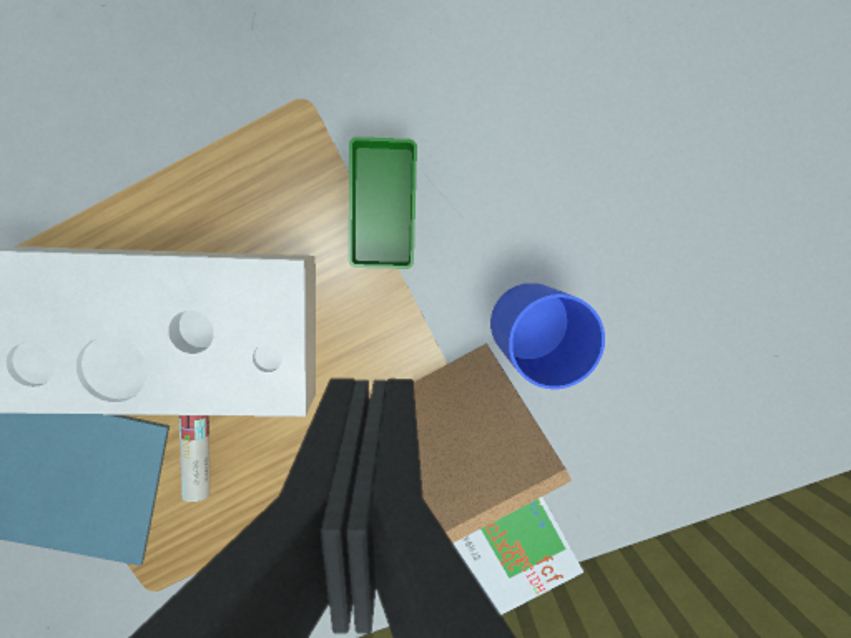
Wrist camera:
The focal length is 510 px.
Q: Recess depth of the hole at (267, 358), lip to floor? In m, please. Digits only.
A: 0.006
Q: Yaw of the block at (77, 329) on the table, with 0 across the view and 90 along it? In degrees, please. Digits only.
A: 2
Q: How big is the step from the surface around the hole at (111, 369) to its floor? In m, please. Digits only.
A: 0.006
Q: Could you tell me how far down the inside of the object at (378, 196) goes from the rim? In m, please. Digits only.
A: 0.031
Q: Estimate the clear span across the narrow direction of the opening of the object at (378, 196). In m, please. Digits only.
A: 0.035
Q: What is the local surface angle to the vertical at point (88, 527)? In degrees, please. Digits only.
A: 90
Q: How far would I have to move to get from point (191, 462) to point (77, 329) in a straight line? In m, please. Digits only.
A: 0.110
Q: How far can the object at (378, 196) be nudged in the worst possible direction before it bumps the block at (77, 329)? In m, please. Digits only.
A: 0.025
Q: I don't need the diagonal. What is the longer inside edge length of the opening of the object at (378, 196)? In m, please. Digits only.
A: 0.071
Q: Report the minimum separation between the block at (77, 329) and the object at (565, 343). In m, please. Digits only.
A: 0.119
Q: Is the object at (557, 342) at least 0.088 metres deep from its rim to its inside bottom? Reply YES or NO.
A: NO
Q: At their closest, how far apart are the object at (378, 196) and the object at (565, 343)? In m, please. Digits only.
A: 0.065
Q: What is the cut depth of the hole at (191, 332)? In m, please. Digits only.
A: 0.015
